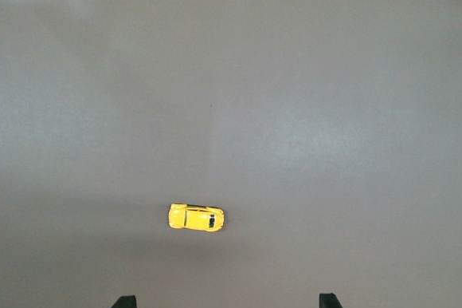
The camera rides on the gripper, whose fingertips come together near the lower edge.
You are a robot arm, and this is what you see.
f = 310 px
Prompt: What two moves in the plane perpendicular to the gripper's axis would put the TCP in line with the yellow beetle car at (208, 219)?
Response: 2.4 inches left, 1.8 inches down

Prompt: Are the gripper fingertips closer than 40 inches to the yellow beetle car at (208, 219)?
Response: Yes

